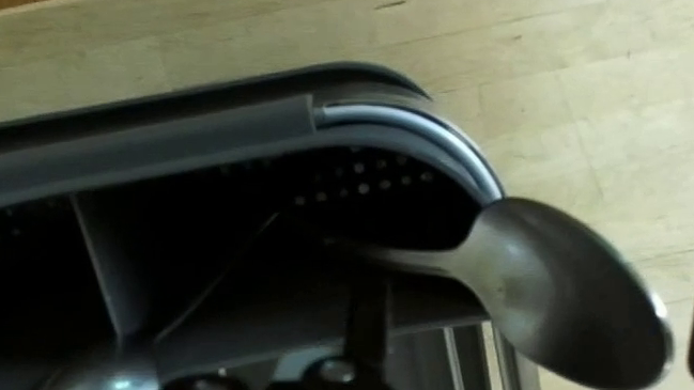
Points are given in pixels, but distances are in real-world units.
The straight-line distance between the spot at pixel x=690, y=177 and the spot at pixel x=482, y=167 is 17.1 centimetres.
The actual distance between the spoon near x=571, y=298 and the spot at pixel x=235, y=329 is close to 9.3 centimetres.
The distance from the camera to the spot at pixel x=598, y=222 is 34.8 centimetres.
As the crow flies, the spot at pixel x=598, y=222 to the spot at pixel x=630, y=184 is 2.2 centimetres.
